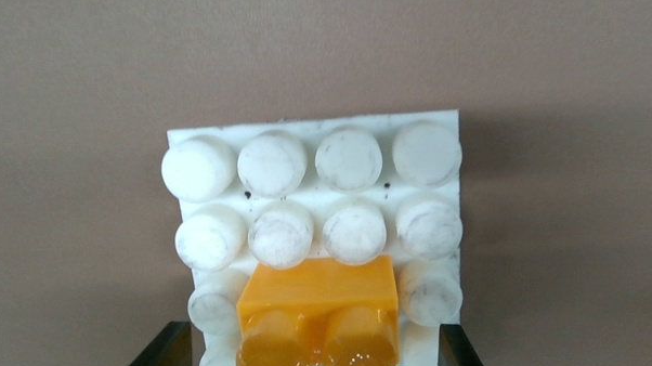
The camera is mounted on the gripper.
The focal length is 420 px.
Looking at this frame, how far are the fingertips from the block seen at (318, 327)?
3 mm
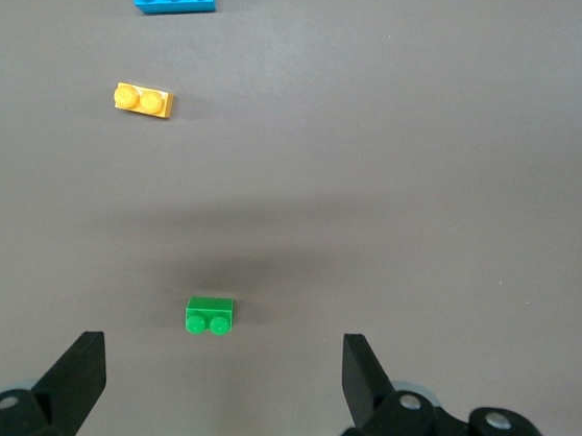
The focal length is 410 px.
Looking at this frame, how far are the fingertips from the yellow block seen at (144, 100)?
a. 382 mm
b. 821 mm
a
